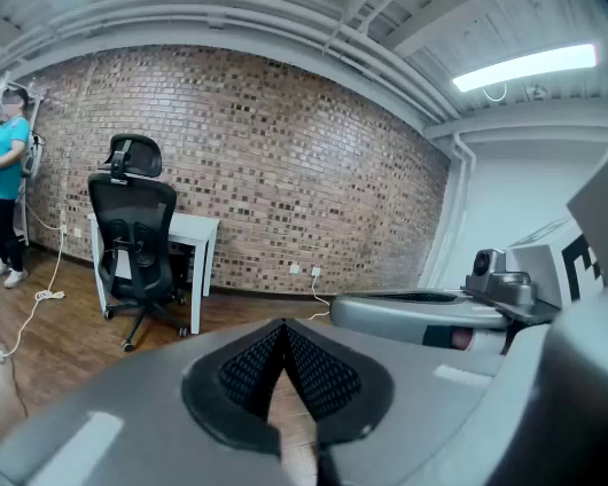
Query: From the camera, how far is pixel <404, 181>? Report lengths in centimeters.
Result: 193.9 cm.
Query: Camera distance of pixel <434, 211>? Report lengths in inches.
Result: 89.6 in.
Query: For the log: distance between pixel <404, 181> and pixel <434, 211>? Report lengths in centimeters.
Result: 82.7 cm.
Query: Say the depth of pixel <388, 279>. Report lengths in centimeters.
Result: 229.6 cm.
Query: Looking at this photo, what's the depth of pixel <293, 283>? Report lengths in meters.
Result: 1.820 m.
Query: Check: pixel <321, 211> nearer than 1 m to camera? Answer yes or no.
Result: No.
